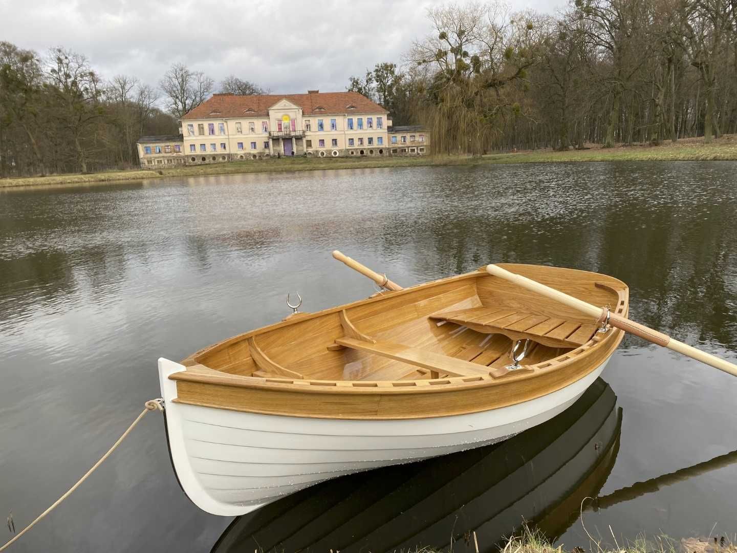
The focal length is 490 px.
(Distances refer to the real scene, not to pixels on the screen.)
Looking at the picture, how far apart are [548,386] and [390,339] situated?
2.04m

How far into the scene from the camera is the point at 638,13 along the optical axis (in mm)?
39312

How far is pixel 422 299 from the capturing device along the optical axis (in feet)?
21.3

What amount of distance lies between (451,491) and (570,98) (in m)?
49.2

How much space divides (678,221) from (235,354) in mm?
15415

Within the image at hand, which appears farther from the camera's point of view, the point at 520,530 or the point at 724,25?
the point at 724,25

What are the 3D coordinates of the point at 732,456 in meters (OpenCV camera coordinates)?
(3.48, 1.73, 4.70)

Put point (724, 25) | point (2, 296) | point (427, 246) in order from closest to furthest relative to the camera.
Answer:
1. point (2, 296)
2. point (427, 246)
3. point (724, 25)

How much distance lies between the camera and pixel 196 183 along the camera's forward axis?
42375 mm

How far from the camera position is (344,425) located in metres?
3.61

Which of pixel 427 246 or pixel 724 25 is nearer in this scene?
pixel 427 246

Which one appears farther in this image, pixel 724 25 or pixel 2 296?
pixel 724 25

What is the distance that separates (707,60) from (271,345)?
149 feet

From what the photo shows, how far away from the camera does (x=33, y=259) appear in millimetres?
14797

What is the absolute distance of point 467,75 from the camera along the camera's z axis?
39875 mm

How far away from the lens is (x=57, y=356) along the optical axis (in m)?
7.57

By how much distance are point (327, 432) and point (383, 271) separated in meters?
8.28

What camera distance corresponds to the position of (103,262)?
14008mm

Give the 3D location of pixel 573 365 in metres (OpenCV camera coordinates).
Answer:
(1.89, 0.82, 4.53)

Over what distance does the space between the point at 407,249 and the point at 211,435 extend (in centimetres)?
1087

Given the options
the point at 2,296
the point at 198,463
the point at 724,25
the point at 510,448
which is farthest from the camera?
the point at 724,25

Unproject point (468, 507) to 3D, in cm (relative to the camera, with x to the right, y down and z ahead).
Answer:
(86, 199, 423)

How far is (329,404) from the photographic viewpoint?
3496mm
